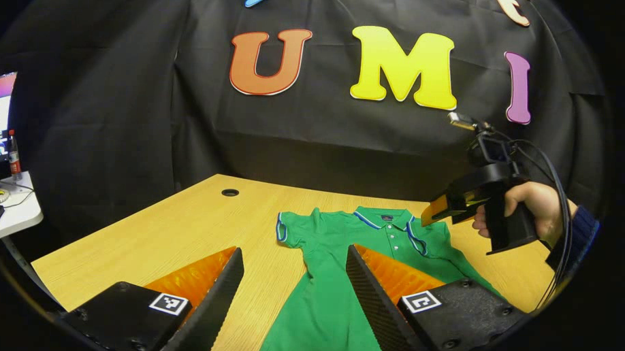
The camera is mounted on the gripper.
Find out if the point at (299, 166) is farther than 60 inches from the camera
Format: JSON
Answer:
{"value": false}
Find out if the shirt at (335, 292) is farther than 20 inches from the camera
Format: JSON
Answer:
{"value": false}
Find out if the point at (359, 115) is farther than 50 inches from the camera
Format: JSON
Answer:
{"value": false}
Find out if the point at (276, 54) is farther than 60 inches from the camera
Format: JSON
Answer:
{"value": false}
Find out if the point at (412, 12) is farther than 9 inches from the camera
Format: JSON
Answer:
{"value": true}
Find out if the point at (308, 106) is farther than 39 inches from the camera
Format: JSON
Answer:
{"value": false}
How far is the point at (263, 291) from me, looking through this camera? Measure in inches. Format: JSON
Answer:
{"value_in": 10.9}
